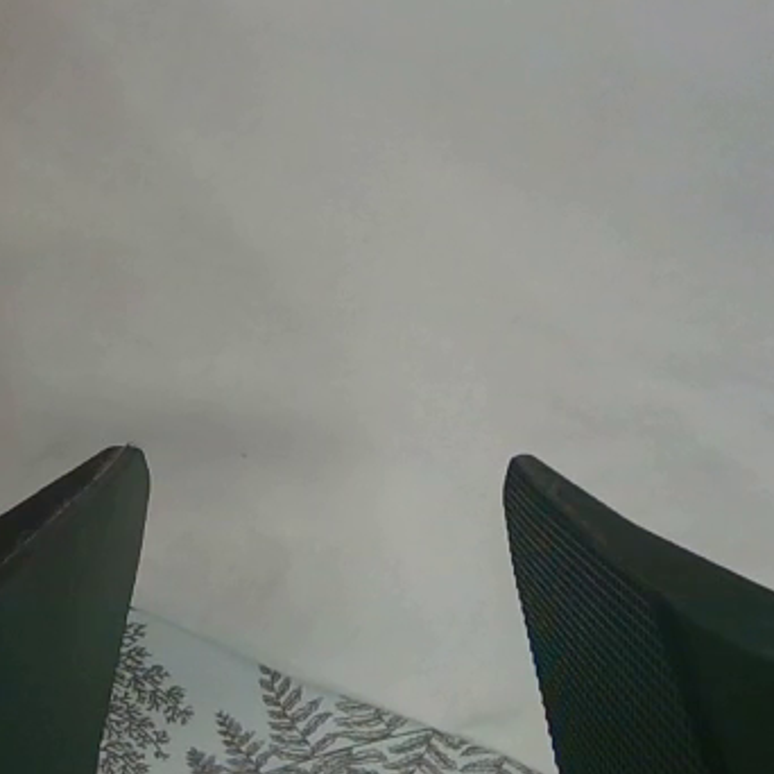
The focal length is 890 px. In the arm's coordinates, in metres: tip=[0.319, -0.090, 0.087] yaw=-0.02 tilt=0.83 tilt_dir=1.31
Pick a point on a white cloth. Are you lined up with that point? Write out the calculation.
White cloth: pixel (340, 164)
Spot straight below the gripper: (251, 418)
Gap right in the image ≈ 0.021 m
Gap up in the image ≈ 0.061 m
Image right, in the arm's axes = (cos(yaw), sin(yaw)) = (cos(-0.02), sin(-0.02)) = (1.000, -0.020)
Image up, in the arm's axes = (-sin(yaw), cos(yaw)) = (0.020, 1.000)
Move = gap right * image right + gap up * image up = 0.021 * (1.000, -0.020) + 0.061 * (0.020, 1.000) = (0.022, 0.061) m
Target = tip + move = (0.319, -0.090) + (0.022, 0.061) = (0.341, -0.029) m
Distance to move = sqrt(0.022^2 + 0.061^2) = 0.065 m
Lined up (within 0.02 m)? 0.065 >= 0.02, so no
